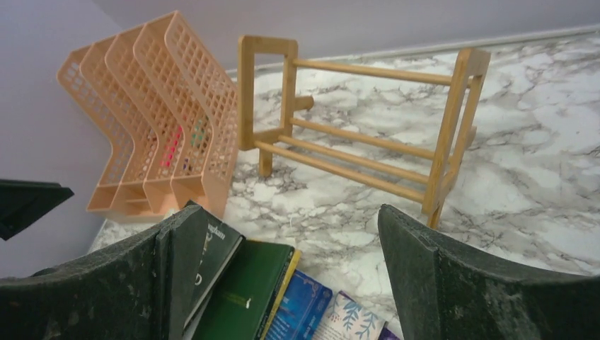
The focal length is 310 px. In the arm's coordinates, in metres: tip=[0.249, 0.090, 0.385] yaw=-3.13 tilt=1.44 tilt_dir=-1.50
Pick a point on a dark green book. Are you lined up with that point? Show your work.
Dark green book: pixel (244, 297)
Where the gripper would land if it went straight down: (396, 312)
Gap right in the picture ≈ -0.216 m
Gap up in the picture ≈ 0.024 m
Picture right, in the arm's axes = (cos(yaw), sin(yaw)) = (cos(-3.13), sin(-3.13)) = (-1.000, -0.012)
Picture up, in the arm's axes = (-sin(yaw), cos(yaw)) = (0.012, -1.000)
Move = gap right × picture right + gap up × picture up = -0.216 × (-1.000, -0.012) + 0.024 × (0.012, -1.000) = (0.216, -0.021) m
Target = tip + move = (0.249, 0.090) + (0.216, -0.021) = (0.465, 0.069) m
Distance to move = √(0.216² + (-0.021)²) = 0.217 m
Lined up (within 0.02 m)? 0.217 ≥ 0.02, so no
